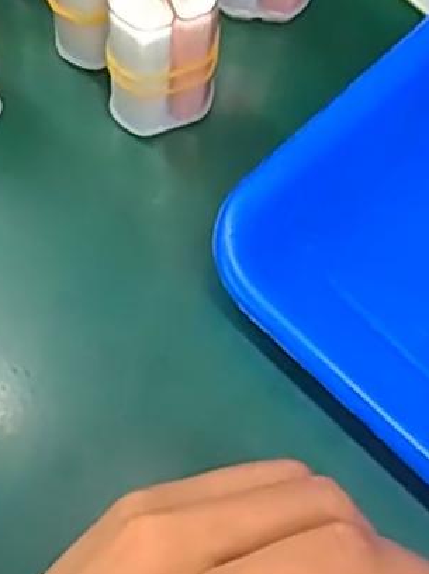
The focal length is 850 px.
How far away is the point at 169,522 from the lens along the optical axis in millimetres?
197

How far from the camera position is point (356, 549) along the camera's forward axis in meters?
0.187

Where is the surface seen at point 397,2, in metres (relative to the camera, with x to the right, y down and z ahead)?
(0.070, -0.110, 0.344)

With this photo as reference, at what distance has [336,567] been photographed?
0.184 m

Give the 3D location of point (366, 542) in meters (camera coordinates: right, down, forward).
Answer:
(0.033, 0.056, 0.189)

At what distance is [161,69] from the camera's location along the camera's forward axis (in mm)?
281

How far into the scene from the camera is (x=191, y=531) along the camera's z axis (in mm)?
196

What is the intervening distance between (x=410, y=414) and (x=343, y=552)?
0.105 metres

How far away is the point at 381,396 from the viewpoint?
28.3 cm

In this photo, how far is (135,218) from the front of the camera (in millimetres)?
308

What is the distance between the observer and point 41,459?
27.6cm

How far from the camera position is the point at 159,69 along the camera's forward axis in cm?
28.1

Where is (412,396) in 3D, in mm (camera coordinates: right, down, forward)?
(64, 36, 286)
